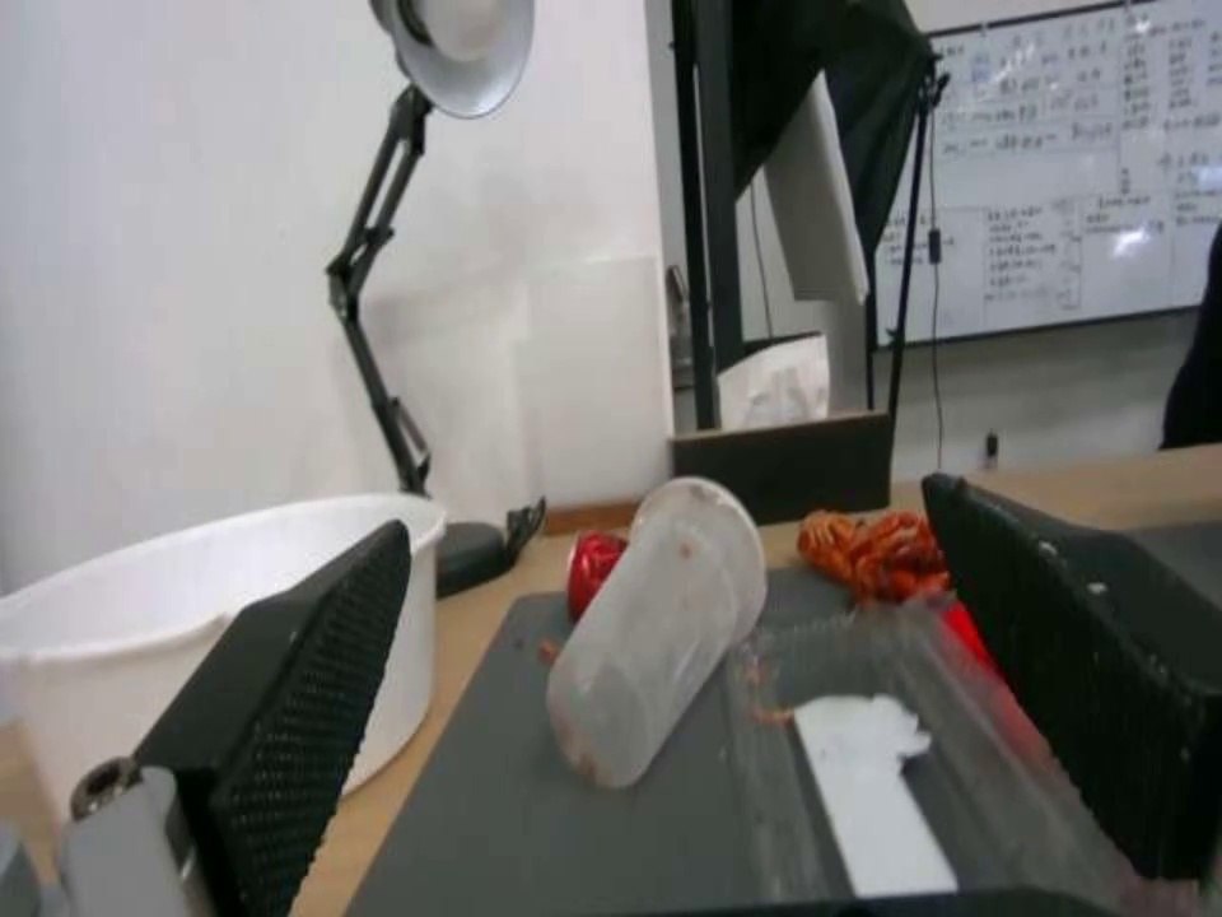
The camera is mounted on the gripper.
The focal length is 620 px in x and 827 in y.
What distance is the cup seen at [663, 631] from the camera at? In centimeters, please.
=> 30.2 centimeters
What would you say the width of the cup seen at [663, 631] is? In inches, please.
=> 3.0 inches
